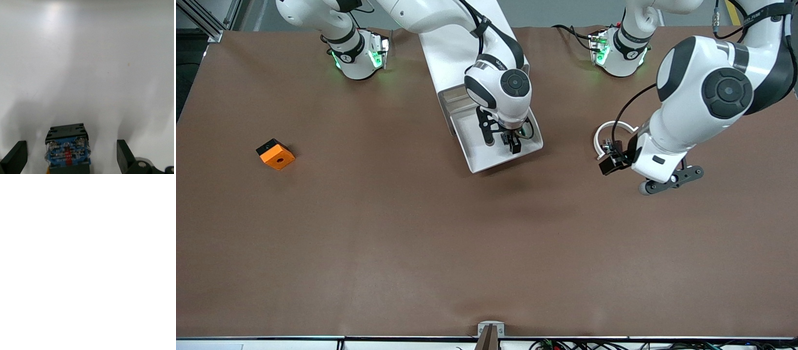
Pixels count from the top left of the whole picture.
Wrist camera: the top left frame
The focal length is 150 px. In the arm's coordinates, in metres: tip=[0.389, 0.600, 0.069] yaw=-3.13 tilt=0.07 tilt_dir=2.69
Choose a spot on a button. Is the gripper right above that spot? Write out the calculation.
Button: at (68, 152)
Where the gripper would land: (71, 143)
Gap right in the image ≈ -0.003 m
Gap up in the image ≈ 0.013 m (measured in the arm's xy plane; from this camera angle, the point appears below the landing spot)
Image right, in the arm's axes = (cos(yaw), sin(yaw)) = (cos(-3.13), sin(-3.13)) = (-1.000, -0.012)
Image up, in the arm's axes = (-sin(yaw), cos(yaw)) = (0.012, -1.000)
Move = gap right * image right + gap up * image up = -0.003 * (-1.000, -0.012) + 0.013 * (0.012, -1.000) = (0.003, -0.013) m
Target = tip + move = (0.389, 0.600) + (0.003, -0.013) = (0.392, 0.587) m
Distance to move = sqrt(0.003^2 + (-0.013)^2) = 0.013 m
Lined up (within 0.02 m)? 0.013 < 0.02, so yes
